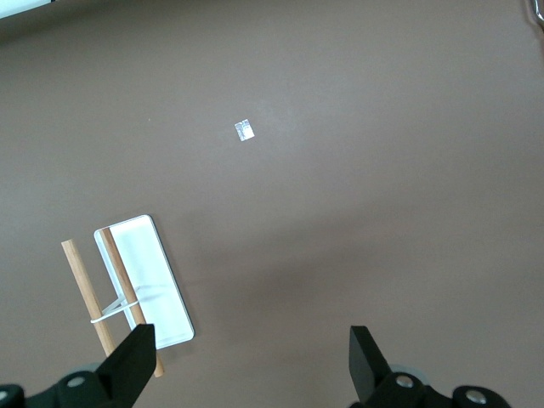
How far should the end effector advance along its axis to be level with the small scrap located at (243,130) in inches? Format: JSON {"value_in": 16.0}
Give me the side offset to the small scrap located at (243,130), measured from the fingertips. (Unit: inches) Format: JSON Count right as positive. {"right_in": -1.7}
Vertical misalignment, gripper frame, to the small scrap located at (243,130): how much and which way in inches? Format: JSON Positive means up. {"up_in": 6.2}
